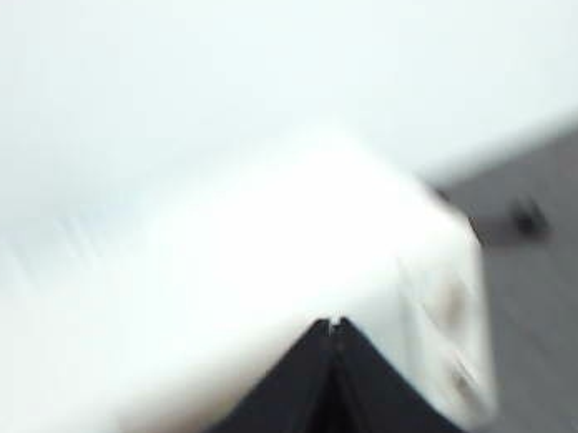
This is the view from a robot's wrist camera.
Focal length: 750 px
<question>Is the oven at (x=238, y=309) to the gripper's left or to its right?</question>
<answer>left</answer>
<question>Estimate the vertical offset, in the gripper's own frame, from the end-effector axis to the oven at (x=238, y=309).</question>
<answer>Down 18.3 cm</answer>
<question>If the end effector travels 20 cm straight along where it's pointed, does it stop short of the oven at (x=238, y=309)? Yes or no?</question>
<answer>Yes</answer>
